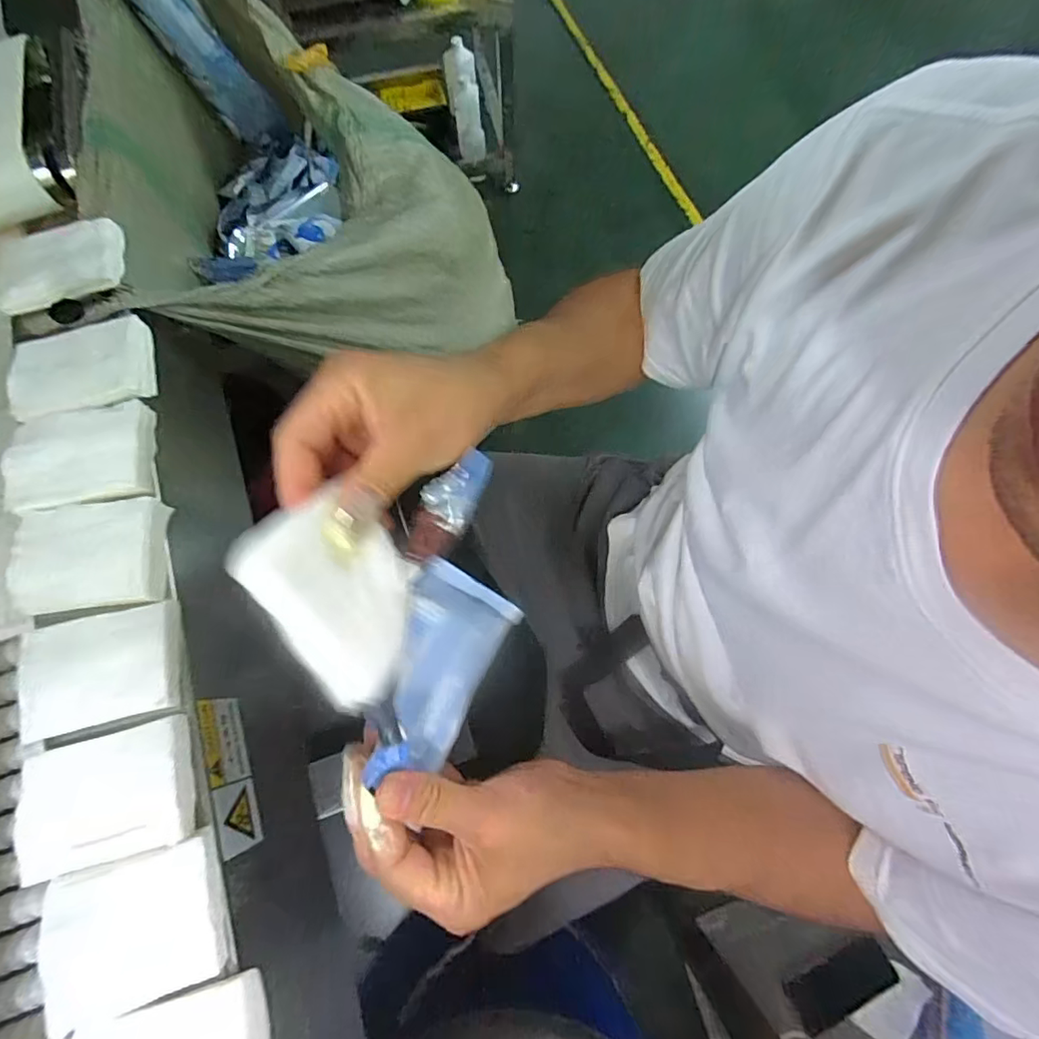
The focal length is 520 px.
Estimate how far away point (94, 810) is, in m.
0.319
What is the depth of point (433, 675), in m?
0.298
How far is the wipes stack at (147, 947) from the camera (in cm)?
29.9
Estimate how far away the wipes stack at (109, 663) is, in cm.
34.4
